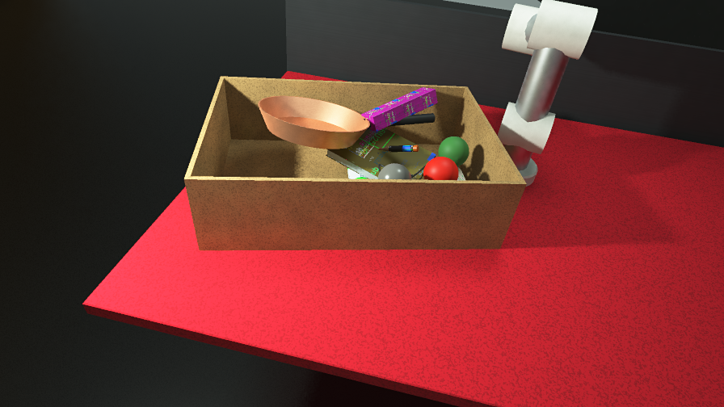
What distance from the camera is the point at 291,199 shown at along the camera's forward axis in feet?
2.57

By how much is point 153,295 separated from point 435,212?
51.9 cm

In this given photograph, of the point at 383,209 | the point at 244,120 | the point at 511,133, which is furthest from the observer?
the point at 244,120

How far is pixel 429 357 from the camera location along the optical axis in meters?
0.71

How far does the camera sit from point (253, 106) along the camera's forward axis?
3.558ft

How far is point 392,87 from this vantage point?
1.09m

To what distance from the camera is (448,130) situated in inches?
46.48

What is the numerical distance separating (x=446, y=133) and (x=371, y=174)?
0.33 metres

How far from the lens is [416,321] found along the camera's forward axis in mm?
761

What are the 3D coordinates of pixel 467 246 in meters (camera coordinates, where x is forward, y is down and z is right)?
(0.903, 0.088, 0.215)

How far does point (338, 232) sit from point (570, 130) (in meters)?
0.88

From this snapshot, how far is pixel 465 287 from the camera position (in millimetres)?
830

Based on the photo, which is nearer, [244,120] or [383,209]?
[383,209]

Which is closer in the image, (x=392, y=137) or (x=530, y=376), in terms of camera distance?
(x=530, y=376)

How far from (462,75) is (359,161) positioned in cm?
61.8

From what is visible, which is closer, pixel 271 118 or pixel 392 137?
pixel 271 118

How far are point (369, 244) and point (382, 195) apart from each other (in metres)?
0.12

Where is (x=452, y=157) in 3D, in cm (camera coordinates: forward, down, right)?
(94.9, -9.8, 19.3)

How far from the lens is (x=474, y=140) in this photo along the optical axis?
103.8 cm

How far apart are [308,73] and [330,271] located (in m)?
0.90

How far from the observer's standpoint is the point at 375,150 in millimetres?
1005

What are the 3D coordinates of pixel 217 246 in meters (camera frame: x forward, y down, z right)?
(0.840, 0.082, -0.273)

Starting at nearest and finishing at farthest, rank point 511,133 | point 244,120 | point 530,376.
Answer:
point 530,376
point 511,133
point 244,120
